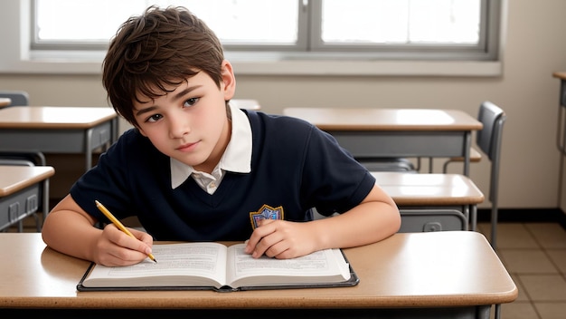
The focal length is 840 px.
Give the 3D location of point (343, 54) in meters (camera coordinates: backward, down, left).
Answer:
(-5.02, -0.62, -0.36)

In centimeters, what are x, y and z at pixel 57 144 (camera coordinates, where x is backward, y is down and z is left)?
(-366, -6, 98)

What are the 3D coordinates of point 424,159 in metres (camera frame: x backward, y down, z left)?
(-5.07, 0.00, -0.85)

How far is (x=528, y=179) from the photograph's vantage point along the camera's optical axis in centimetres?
486

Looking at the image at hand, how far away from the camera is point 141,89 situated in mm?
1422

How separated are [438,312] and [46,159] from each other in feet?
12.7

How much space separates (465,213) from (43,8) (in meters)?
3.55

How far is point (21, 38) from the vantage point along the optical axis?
489 centimetres

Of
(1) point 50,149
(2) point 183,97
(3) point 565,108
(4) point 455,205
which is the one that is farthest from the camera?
(3) point 565,108

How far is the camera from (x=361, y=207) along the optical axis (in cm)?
161

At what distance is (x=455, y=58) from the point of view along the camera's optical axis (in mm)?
4984

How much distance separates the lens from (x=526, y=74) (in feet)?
15.6

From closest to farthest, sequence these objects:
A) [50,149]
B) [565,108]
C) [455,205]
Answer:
[455,205] < [50,149] < [565,108]

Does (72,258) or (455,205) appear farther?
(455,205)

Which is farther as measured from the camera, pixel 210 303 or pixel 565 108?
pixel 565 108

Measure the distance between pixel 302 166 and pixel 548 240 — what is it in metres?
3.07

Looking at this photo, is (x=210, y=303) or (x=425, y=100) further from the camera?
(x=425, y=100)

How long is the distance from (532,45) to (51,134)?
8.81ft

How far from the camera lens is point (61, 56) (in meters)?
5.05

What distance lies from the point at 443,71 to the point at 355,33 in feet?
1.91

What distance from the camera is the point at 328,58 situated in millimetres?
5004

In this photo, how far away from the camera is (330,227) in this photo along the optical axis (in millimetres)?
1491

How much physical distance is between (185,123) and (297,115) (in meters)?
2.44
